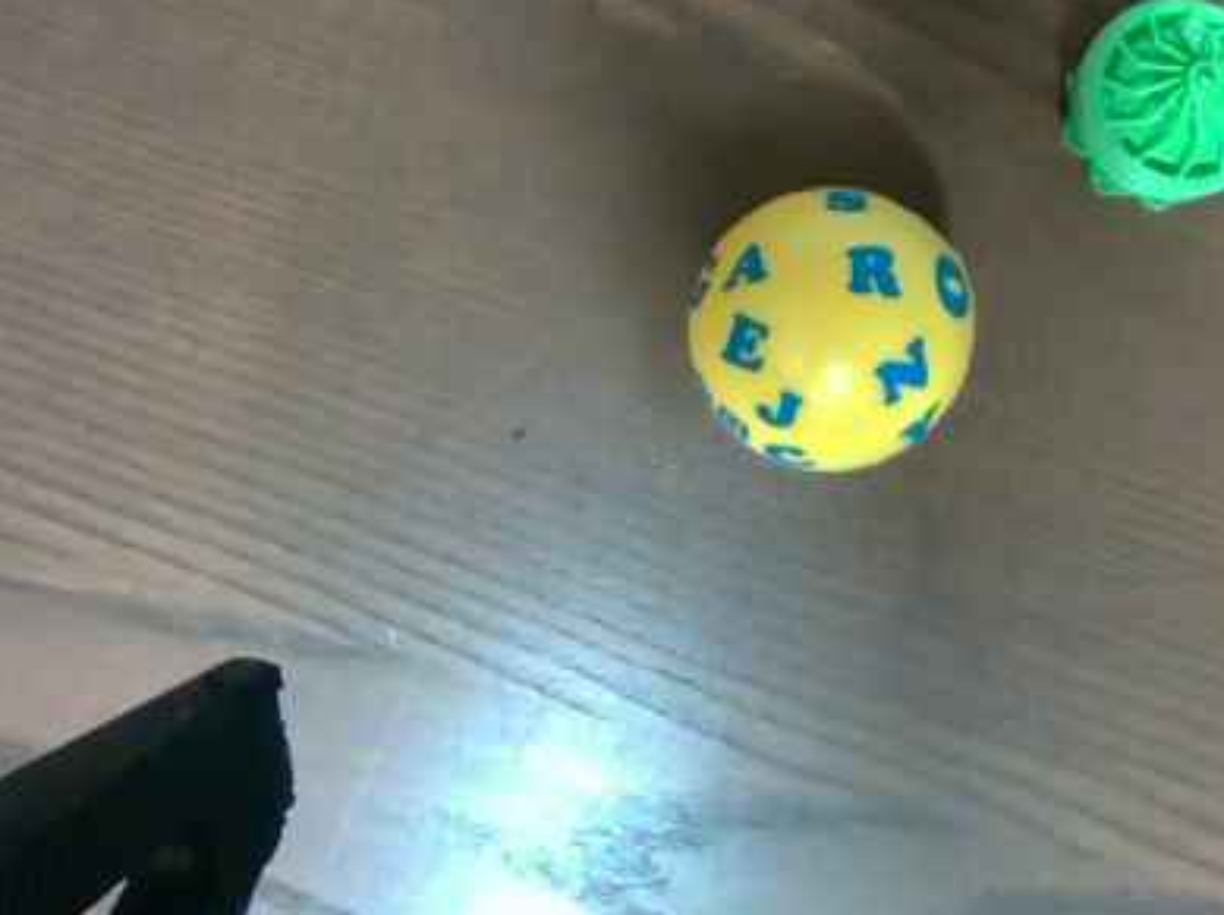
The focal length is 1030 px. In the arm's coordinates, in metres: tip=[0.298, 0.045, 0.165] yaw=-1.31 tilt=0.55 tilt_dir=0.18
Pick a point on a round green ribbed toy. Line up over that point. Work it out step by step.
Round green ribbed toy: at (1175, 89)
Going straight down, the gripper lands at: (723, 544)
Offset right in the picture ≈ 0.110 m
Offset up in the picture ≈ 0.115 m
Picture right, in the arm's axes = (cos(yaw), sin(yaw)) = (cos(-1.31), sin(-1.31)) = (0.258, -0.966)
Picture up, in the arm's axes = (-sin(yaw), cos(yaw)) = (0.966, 0.258)
Move = offset right · picture right + offset up · picture up = 0.110 · (0.258, -0.966) + 0.115 · (0.966, 0.258) = (0.139, -0.077) m
Goal = tip + move = (0.298, 0.045) + (0.139, -0.077) = (0.437, -0.032) m
Length of the move = √(0.139² + (-0.077)²) = 0.159 m
Lined up to begin with (within 0.02 m)? 0.159 ≥ 0.02, so no
